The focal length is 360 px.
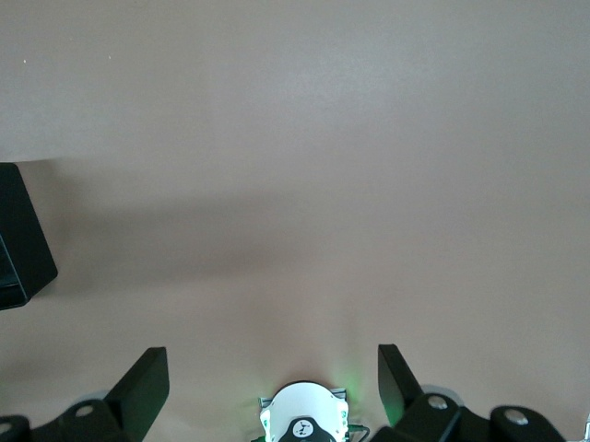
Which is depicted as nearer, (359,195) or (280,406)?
(359,195)

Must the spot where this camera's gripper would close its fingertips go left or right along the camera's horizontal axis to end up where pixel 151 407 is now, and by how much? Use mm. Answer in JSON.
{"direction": "left", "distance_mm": 44}

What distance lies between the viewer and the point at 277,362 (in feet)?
2.42

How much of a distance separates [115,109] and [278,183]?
1.004 ft

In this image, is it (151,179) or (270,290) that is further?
(270,290)

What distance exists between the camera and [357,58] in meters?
0.59

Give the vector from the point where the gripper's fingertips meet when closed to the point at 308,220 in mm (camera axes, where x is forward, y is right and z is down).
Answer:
(498, 31, -63)

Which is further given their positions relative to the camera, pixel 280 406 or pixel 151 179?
pixel 280 406

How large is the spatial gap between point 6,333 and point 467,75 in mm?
997

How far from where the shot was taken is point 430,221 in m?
0.67

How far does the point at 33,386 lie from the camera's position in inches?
29.03

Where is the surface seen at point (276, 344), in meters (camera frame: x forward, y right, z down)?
(0.726, -0.043, 0.250)

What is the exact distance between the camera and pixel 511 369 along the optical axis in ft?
2.47

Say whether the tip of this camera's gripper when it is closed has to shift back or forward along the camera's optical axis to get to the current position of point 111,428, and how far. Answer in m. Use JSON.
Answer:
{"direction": "back", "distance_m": 0.071}

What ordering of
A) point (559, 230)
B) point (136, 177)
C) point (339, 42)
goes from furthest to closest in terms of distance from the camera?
point (559, 230) → point (136, 177) → point (339, 42)

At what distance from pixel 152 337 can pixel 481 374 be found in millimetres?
692

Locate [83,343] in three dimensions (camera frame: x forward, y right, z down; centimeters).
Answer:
(71.5, -43.3, 24.4)

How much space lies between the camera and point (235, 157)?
63.0cm

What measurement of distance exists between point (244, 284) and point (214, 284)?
0.193 ft

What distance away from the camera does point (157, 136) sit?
0.62m

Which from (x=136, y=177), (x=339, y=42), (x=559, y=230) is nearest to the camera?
(x=339, y=42)

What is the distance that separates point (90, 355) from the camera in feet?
2.37

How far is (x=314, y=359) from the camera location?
0.74 metres

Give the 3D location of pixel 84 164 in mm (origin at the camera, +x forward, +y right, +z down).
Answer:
(627, -377, -103)

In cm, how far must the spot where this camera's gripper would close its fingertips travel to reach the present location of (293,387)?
64.7

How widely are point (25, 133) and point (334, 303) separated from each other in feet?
2.08

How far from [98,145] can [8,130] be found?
15.1 cm
